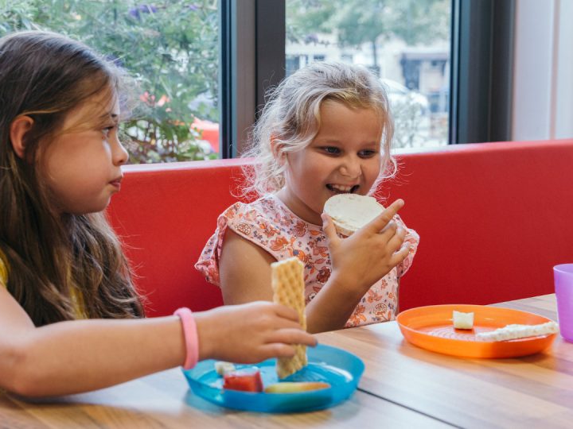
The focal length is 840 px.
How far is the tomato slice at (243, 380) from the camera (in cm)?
96.4
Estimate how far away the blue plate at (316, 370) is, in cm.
99.2
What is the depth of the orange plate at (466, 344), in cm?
126.2
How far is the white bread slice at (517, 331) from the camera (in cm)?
114.6
